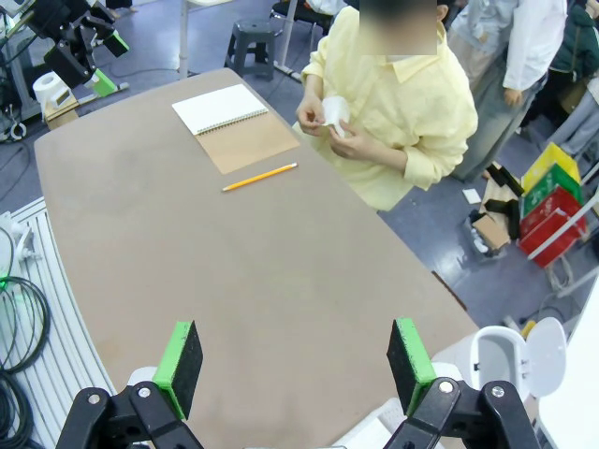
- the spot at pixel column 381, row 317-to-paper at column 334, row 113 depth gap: 24 cm
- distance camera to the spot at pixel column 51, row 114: 144 cm
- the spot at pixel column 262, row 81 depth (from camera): 236 cm
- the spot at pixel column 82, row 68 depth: 31 cm
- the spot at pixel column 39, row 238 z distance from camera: 66 cm
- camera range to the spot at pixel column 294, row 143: 78 cm
